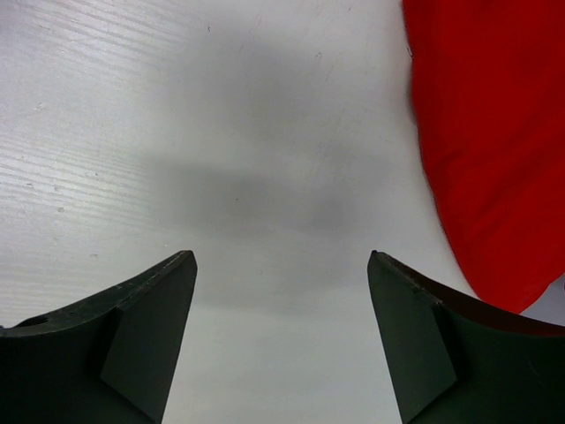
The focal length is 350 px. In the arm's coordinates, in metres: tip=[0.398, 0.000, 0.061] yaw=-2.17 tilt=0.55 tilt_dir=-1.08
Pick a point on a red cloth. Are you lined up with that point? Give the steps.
Red cloth: at (489, 64)
Where the gripper would land: (252, 211)
Offset right in the image ≈ 0.120 m
Offset up in the image ≈ 0.078 m
Image right, in the arm's axes = (cos(yaw), sin(yaw)) = (cos(-2.17), sin(-2.17)) = (-0.564, -0.826)
Image up, in the arm's axes = (-sin(yaw), cos(yaw)) = (0.826, -0.564)
Move = offset right * image right + offset up * image up = 0.120 * (-0.564, -0.826) + 0.078 * (0.826, -0.564) = (-0.003, -0.143) m
Target = tip + move = (0.398, 0.000) + (-0.003, -0.143) = (0.395, -0.143) m
Length of the move = sqrt((-0.003)^2 + (-0.143)^2) = 0.143 m
Lined up (within 0.02 m)? 0.143 >= 0.02, so no
